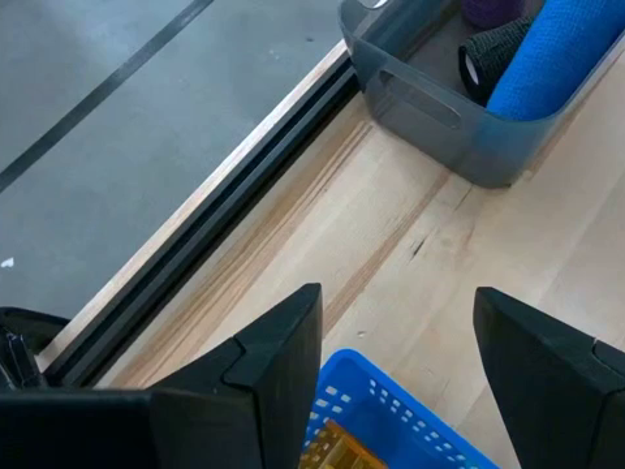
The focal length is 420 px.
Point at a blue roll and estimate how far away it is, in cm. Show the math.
Position in the image: (563, 48)
Endpoints: (531, 27), (587, 74)
Apparent size = sqrt((587 - 531)^2 + (74 - 27)^2) = 73 px
Physical size: about 4.3 cm
Distance = focal length * physical size / apparent size = 420 * 4.3 / 73 = 24.7 cm
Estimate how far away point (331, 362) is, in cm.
18.9
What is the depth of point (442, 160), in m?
0.28
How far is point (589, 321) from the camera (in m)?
0.24
